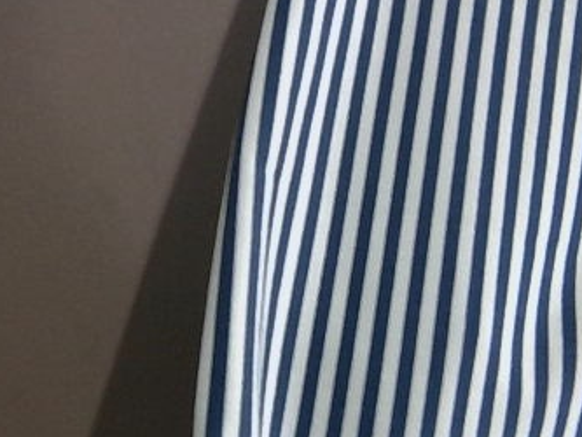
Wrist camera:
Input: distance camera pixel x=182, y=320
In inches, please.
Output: 7.6 inches.
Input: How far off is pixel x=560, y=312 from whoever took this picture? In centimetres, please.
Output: 21.4 centimetres.
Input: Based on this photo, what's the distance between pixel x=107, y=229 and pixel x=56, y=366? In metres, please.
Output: 0.035 metres.
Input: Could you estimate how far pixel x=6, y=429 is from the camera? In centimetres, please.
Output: 18.6 centimetres.
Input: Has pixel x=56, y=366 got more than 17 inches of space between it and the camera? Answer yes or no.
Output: No.
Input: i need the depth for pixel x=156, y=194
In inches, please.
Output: 7.6 inches.
